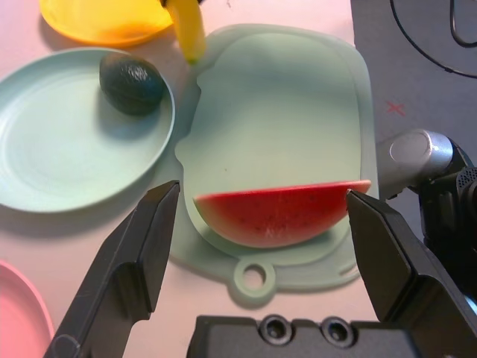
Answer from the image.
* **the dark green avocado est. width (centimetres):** 6.4
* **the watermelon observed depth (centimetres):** 21.1
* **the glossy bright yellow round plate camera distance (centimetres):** 38.7
